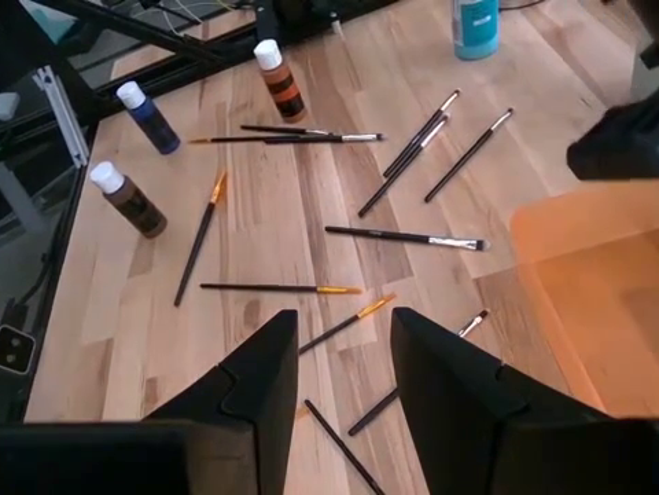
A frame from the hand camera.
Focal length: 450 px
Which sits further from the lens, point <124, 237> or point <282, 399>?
point <124, 237>
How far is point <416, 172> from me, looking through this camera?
18.0 inches
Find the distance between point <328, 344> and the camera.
14.9 inches
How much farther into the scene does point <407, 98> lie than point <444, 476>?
17.6 inches
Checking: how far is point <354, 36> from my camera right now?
24.8 inches
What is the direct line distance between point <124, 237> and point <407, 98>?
14.8 inches
